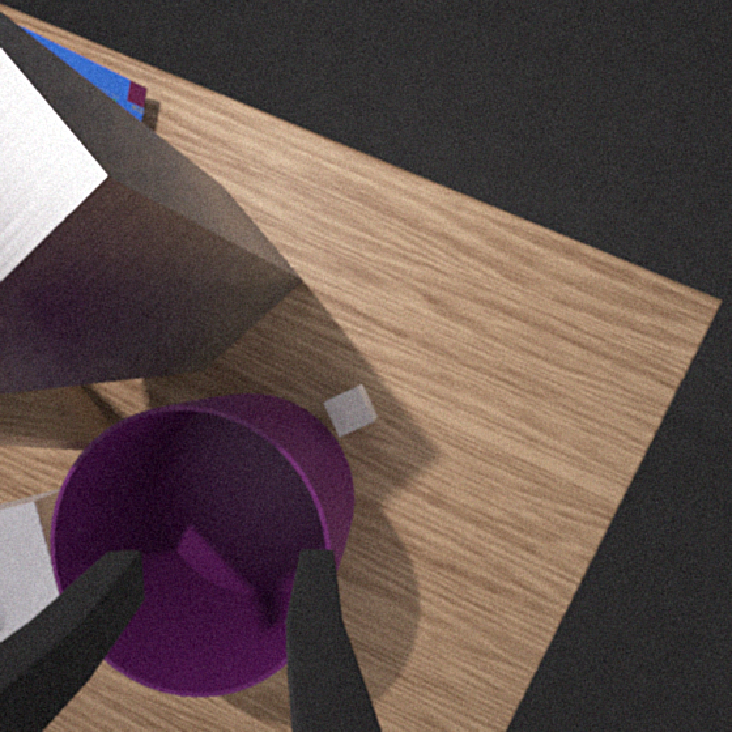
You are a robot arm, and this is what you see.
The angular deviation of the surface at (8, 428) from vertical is 20 degrees.
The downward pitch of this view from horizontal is 83 degrees.
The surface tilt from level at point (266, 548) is 0 degrees.
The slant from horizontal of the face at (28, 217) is 0 degrees.
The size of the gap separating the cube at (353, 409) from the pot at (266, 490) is 0.7 centimeters.
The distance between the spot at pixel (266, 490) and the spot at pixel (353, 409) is 8.8 centimeters.
